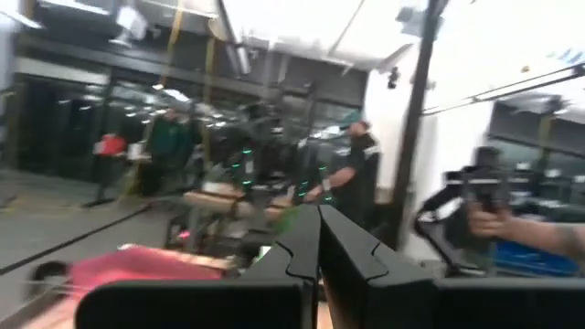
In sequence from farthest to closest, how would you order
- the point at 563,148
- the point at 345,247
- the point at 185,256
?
the point at 563,148 → the point at 185,256 → the point at 345,247

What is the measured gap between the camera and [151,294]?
0.114 feet

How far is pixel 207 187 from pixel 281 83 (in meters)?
2.32

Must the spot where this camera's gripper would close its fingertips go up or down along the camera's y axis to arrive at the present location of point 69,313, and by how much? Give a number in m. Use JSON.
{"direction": "down", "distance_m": 0.251}

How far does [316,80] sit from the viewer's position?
158.94 inches

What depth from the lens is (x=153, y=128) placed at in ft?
13.37

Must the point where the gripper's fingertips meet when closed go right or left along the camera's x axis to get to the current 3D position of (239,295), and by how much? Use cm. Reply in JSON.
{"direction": "left", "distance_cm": 1.7}

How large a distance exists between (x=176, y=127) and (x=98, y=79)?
1282 millimetres

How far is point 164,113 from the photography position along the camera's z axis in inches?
160.05

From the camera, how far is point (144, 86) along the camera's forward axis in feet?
13.32

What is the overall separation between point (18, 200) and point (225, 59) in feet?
10.17

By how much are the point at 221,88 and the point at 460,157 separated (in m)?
3.20

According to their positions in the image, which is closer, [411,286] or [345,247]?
[411,286]

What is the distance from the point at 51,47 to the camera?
158.78 inches

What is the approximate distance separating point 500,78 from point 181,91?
3.90 meters

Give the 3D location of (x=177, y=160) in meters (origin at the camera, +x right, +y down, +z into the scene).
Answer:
(-1.613, -0.097, 4.093)

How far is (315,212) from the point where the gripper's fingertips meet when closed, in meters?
0.01

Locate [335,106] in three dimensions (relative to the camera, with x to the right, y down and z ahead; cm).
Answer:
(56.8, -83.3, 405.4)

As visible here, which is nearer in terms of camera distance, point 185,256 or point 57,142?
point 185,256

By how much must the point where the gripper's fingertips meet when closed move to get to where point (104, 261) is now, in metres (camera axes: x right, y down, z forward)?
(-0.446, 0.198, 0.564)

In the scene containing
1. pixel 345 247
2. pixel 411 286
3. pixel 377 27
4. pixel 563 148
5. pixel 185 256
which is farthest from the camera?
pixel 563 148

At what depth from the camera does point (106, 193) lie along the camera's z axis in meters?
4.18

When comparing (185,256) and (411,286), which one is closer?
(411,286)

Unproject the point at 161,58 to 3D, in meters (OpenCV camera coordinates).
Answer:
(-1.824, -1.501, 4.038)

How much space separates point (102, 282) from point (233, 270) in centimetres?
30.7

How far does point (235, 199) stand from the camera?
2070 millimetres

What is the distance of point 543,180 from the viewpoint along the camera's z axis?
3762 millimetres
